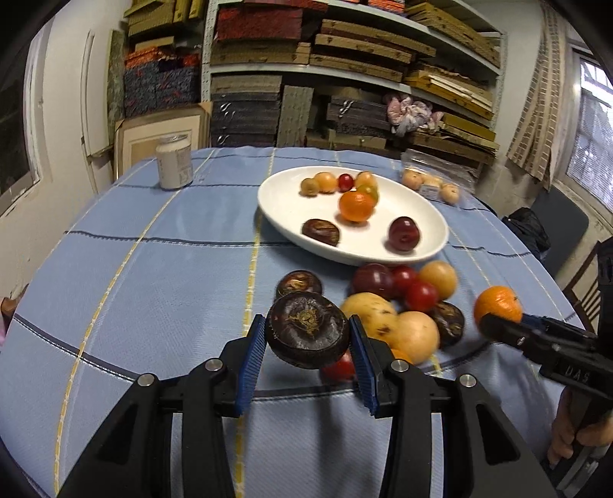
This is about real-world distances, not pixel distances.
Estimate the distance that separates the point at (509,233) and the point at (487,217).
The distance is about 6.6cm.

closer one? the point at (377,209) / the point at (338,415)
Pretty sure it's the point at (338,415).

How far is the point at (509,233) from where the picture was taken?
Maybe 38.4cm.

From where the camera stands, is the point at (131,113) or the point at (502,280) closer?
That would be the point at (502,280).

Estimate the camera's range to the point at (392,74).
Looks like 95.9cm.

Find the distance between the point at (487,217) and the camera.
Roughly 42.0cm from the viewpoint.

